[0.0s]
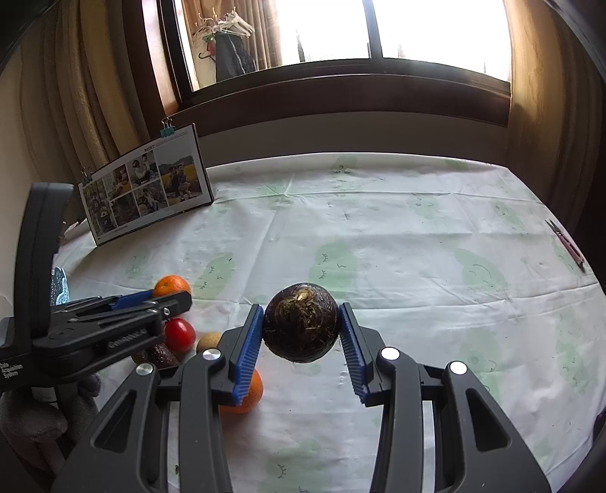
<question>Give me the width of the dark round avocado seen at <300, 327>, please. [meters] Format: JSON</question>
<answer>{"answer_m": 0.036}</answer>
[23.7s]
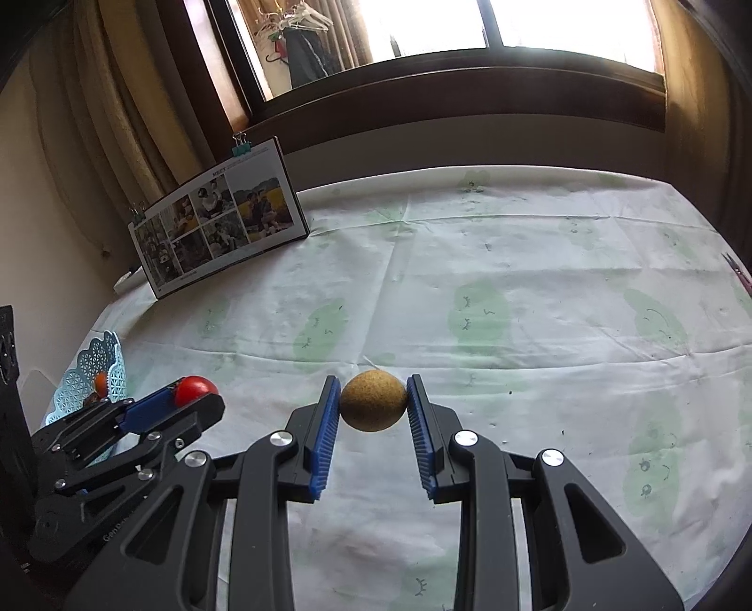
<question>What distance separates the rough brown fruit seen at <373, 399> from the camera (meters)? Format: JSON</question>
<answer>{"answer_m": 0.109}</answer>
